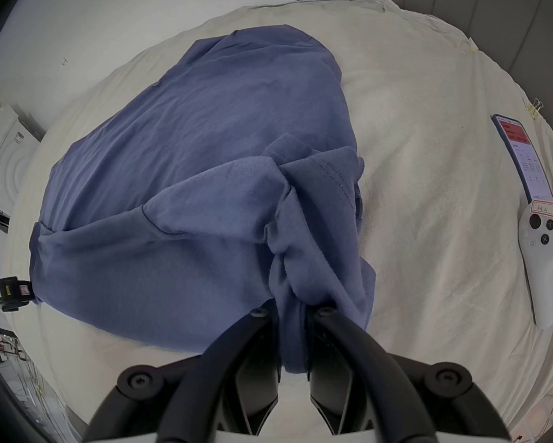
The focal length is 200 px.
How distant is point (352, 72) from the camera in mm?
182

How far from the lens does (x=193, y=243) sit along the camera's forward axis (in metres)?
0.150

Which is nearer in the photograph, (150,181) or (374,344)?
(374,344)

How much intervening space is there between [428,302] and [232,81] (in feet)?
0.970

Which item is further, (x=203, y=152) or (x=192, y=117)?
(x=192, y=117)

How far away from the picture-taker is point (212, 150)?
0.588ft

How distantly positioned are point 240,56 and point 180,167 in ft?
0.570

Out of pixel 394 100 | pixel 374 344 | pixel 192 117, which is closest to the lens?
pixel 374 344

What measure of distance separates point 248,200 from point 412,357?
0.151 meters

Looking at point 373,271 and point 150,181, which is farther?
point 150,181

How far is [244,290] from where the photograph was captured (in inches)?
5.17

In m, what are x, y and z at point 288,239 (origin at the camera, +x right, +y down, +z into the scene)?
(0.006, 0.009, 0.102)

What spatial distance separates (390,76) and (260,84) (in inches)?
6.15

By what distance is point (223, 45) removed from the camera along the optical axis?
20.8cm

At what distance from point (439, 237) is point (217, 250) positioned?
164 millimetres

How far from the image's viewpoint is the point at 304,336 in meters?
0.090

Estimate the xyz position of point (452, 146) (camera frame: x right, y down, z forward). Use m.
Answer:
(0.164, -0.070, 0.131)

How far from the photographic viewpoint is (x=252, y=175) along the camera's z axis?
0.108 m

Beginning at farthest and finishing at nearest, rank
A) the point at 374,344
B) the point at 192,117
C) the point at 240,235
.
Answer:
the point at 192,117, the point at 240,235, the point at 374,344

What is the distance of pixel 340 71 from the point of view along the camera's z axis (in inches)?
7.17

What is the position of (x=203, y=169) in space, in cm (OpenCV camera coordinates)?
(-6.6, -4.6, 16.9)

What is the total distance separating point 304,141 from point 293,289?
110mm

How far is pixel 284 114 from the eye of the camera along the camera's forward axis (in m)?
0.165
